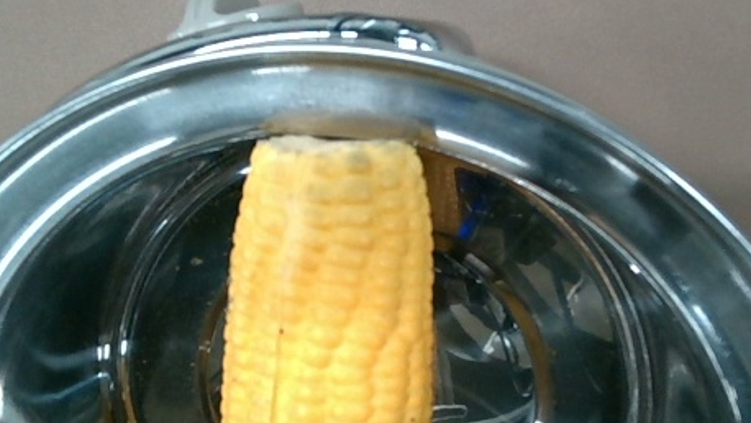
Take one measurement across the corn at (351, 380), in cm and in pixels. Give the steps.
True size ~ 4.7 cm
Endpoints: (224, 379), (433, 381)
Size in the image = sqrt((433 - 224)**2 + (381 - 379)**2) = 209 px
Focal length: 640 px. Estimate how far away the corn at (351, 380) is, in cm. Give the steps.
Distance = focal length * true size / size in the image = 640 * 4.7 / 209 = 14.4 cm
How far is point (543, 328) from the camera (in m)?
0.208
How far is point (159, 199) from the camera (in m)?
0.178
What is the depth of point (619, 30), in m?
0.242
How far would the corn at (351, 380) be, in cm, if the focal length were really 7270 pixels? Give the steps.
Distance = focal length * true size / size in the image = 7270 * 4.7 / 209 = 163.5 cm
